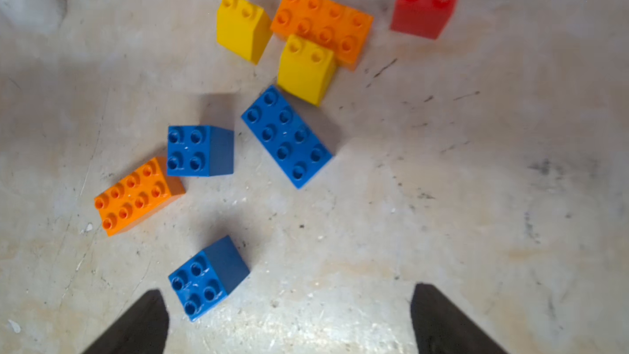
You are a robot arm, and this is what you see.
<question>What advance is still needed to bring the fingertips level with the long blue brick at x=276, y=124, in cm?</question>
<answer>12.7 cm</answer>
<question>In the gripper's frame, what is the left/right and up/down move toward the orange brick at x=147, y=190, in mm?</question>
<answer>107 mm left and 43 mm down</answer>
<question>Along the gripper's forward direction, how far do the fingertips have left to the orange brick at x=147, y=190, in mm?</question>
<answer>123 mm</answer>
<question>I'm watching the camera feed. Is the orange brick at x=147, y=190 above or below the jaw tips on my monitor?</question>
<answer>above</answer>
